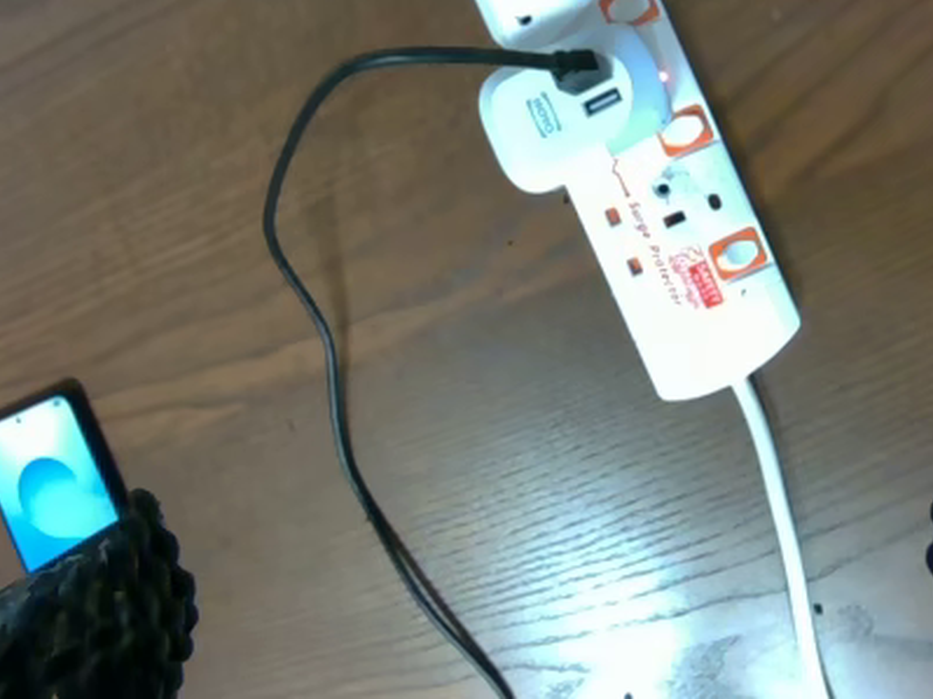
how far is the phone in front of gripper along the direction its pointing
a: 4 cm b: 7 cm c: 25 cm d: 14 cm
Answer: c
how far left or right do the fingers have to go to be in line with the phone
a: right: 26 cm b: left: 26 cm
Answer: b
